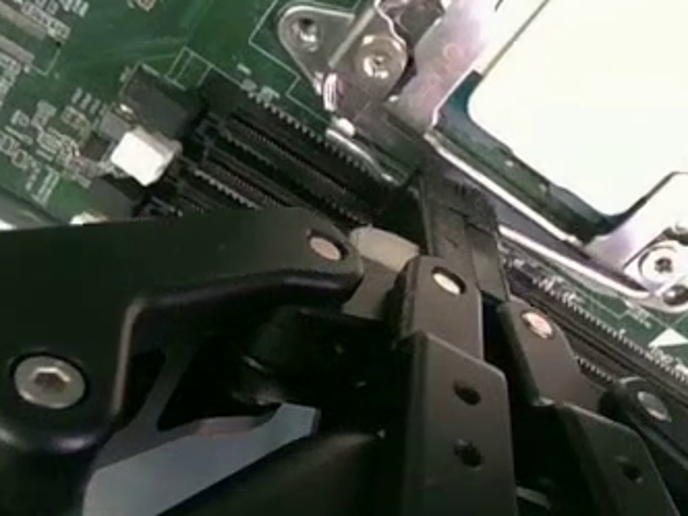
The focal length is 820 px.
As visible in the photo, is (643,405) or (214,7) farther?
(214,7)

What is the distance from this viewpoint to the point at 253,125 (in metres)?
0.150

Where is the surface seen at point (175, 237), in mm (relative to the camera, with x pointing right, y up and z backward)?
(-21, 3, -102)

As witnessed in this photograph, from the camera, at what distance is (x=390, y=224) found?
156 millimetres

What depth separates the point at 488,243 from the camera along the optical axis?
146 millimetres

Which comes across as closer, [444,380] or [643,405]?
[444,380]

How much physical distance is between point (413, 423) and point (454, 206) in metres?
0.072

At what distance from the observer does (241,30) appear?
0.478 feet

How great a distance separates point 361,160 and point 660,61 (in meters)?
0.056

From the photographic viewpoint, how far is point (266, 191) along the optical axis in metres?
0.159

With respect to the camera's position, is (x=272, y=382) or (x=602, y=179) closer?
(x=272, y=382)

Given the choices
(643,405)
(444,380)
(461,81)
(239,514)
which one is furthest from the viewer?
(461,81)

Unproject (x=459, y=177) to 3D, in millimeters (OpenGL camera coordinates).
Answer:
(22, 15, -155)

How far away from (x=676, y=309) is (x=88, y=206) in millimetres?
121

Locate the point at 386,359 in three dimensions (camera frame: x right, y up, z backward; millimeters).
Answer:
(5, -13, -104)

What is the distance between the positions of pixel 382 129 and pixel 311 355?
55mm

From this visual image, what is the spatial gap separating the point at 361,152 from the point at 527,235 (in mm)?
38

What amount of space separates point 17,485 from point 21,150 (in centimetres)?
10.6

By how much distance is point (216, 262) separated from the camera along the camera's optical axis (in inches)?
3.99

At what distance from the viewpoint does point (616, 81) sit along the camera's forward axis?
0.139 metres

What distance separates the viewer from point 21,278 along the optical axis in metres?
0.084

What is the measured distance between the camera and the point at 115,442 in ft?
0.311

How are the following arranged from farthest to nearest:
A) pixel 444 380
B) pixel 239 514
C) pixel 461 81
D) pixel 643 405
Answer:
pixel 461 81 > pixel 643 405 > pixel 444 380 > pixel 239 514
